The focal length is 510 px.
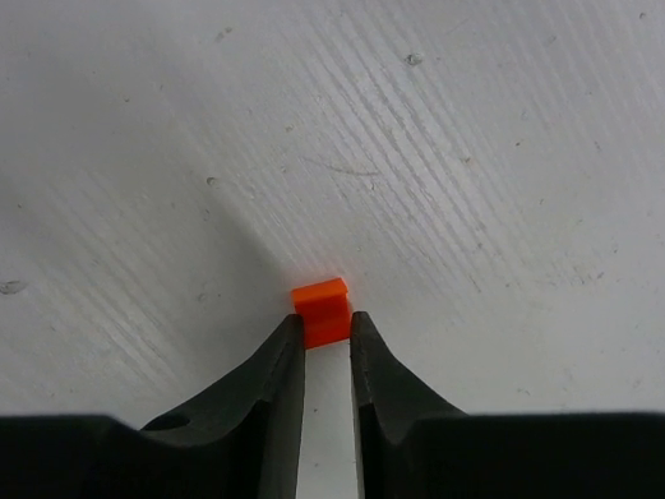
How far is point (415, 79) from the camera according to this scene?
0.452ft

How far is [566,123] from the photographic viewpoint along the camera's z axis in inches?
5.88

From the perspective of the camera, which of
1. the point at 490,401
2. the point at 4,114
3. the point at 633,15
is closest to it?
the point at 4,114

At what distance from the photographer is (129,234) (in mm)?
135

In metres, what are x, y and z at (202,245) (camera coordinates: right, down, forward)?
(-0.036, -0.001, 0.140)

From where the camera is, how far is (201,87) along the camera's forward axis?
0.13 metres

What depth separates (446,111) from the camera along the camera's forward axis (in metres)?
0.14

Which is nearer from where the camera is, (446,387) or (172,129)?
(172,129)

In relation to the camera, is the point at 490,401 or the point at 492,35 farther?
the point at 490,401

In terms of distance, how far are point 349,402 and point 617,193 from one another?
11.0 centimetres

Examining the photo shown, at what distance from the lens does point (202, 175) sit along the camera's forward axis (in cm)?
13.5

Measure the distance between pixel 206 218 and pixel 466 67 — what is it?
0.08 meters

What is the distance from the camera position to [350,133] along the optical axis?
139mm

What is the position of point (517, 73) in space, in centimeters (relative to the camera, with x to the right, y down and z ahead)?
(5.3, -5.0, 14.3)

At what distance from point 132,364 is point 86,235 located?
3.9cm

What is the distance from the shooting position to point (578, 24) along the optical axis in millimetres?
142

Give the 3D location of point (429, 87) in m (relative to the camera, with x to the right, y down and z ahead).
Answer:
(0.027, -0.045, 0.139)

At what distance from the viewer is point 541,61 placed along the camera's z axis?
0.14 meters

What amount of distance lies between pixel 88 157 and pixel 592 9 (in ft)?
0.47

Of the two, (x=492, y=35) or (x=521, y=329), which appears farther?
(x=521, y=329)

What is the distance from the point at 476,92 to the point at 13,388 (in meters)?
0.15

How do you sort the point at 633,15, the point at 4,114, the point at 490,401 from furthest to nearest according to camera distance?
the point at 490,401, the point at 633,15, the point at 4,114

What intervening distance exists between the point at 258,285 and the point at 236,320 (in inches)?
0.49
